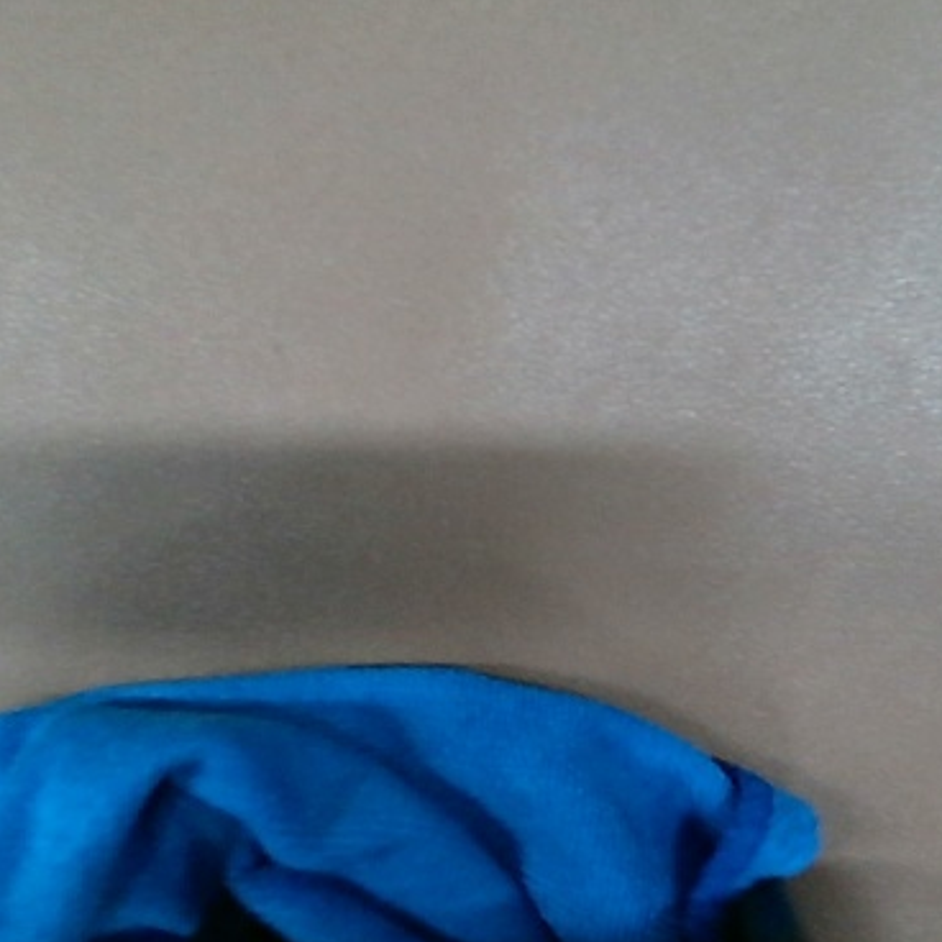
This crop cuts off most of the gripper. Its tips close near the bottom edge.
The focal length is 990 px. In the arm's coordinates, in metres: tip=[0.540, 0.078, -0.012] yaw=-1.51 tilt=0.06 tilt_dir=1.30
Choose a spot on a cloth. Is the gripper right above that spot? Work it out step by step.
Cloth: at (444, 812)
Going straight down, the gripper lands at: (509, 907)
Error right in the picture ≈ -0.006 m
Error up in the picture ≈ 0.025 m
Picture right, in the arm's axes = (cos(yaw), sin(yaw)) = (cos(-1.51), sin(-1.51)) = (0.061, -0.998)
Picture up, in the arm's axes = (-sin(yaw), cos(yaw)) = (0.998, 0.061)
Move = error right * picture right + error up * picture up = -0.006 * (0.061, -0.998) + 0.025 * (0.998, 0.061) = (0.025, 0.008) m
New position = tip + move = (0.540, 0.078) + (0.025, 0.008) = (0.565, 0.086) m
Length of the move = sqrt(0.025^2 + 0.008^2) = 0.026 m
Lined up (within 0.02 m)? 0.026 >= 0.02, so no
